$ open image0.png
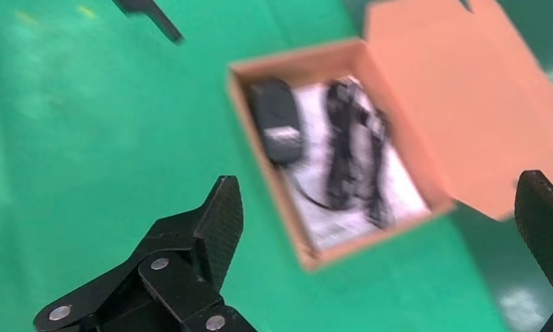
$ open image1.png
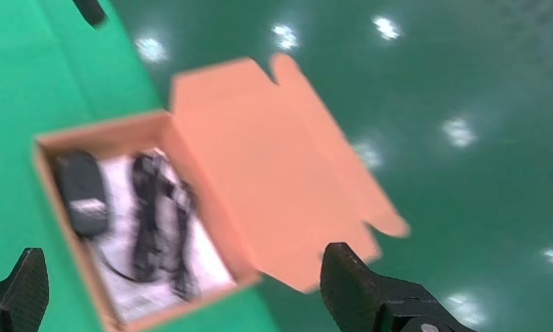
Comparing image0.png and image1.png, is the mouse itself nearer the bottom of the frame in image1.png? Yes
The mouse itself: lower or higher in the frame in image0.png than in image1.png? Higher
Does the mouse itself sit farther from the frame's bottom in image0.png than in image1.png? Yes
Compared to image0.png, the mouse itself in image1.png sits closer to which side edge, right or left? Left
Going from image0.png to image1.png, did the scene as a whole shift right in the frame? No
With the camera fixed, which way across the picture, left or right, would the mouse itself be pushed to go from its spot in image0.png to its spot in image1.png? Left
